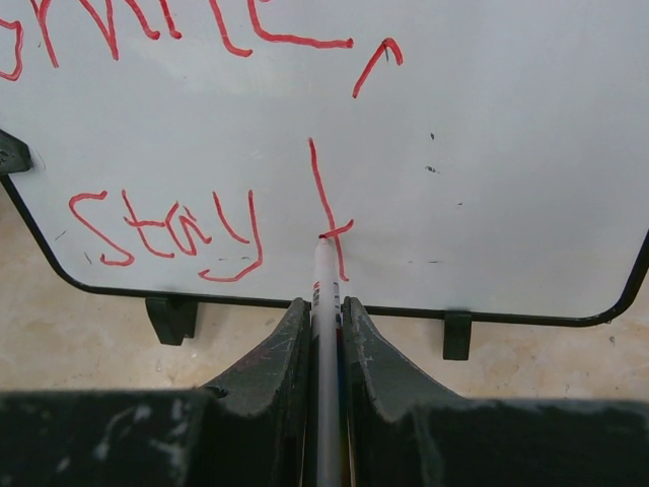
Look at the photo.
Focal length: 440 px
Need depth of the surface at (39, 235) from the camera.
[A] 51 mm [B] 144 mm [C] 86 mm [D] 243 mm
D
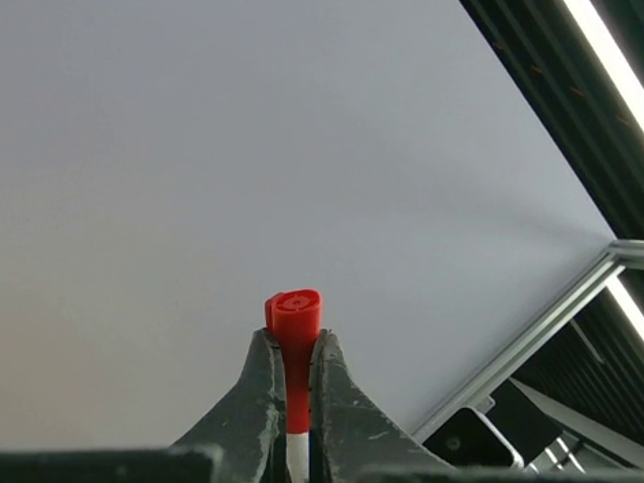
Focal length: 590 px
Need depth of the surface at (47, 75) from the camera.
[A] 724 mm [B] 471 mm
A
